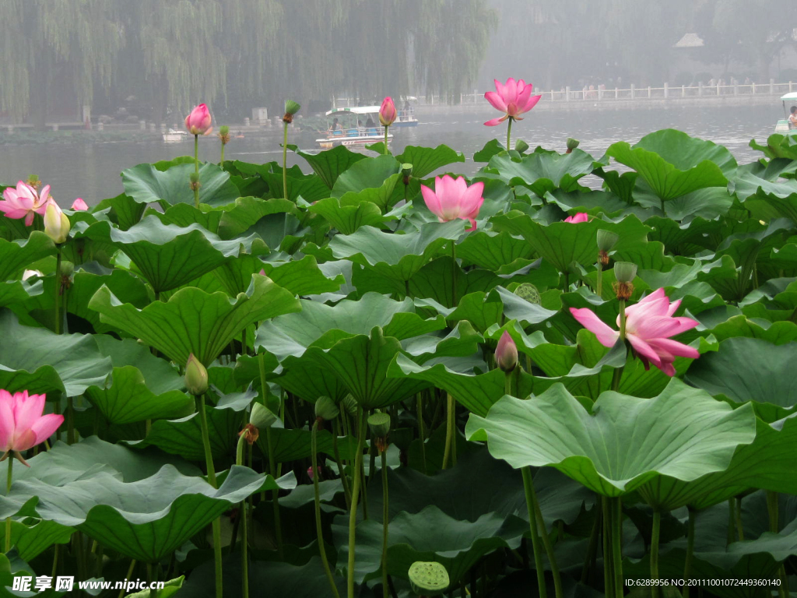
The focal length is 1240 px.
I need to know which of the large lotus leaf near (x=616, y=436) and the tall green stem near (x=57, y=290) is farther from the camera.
The tall green stem
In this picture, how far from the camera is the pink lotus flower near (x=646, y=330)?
2.36 meters
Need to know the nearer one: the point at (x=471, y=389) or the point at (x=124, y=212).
The point at (x=471, y=389)
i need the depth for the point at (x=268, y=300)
2.68 meters
